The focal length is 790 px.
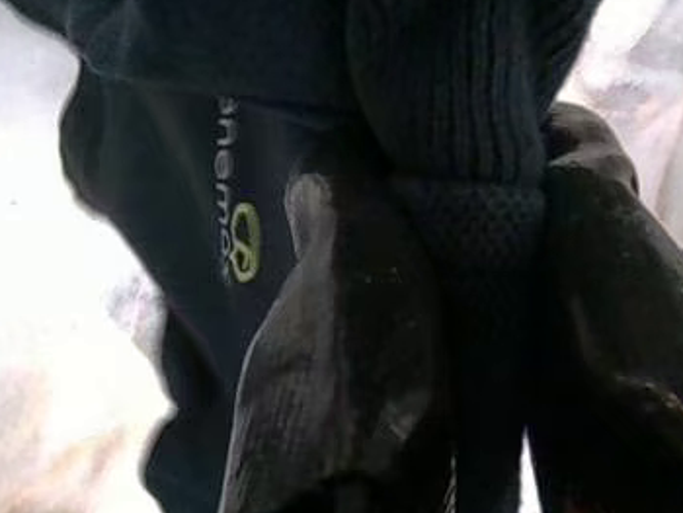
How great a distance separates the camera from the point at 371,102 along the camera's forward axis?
7.2 centimetres

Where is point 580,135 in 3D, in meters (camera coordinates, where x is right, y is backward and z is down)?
(0.025, -0.081, -0.013)

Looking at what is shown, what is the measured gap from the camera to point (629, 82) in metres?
0.975

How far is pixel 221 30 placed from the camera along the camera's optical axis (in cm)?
9.0

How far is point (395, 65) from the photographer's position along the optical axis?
2.69 inches

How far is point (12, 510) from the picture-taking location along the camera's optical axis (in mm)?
854

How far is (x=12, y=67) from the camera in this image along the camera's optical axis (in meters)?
0.765

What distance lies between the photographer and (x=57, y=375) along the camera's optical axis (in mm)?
840

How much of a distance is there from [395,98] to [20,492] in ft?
2.926

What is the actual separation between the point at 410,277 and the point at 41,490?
2.924 ft

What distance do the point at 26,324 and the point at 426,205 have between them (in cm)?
81.9

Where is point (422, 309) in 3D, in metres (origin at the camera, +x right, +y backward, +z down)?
(0.007, -0.064, 0.004)

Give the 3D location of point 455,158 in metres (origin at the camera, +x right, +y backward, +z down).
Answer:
(0.010, -0.070, -0.009)

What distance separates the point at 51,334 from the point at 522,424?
82.1cm

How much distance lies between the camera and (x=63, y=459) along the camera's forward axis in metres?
0.861

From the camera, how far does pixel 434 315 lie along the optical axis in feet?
0.210
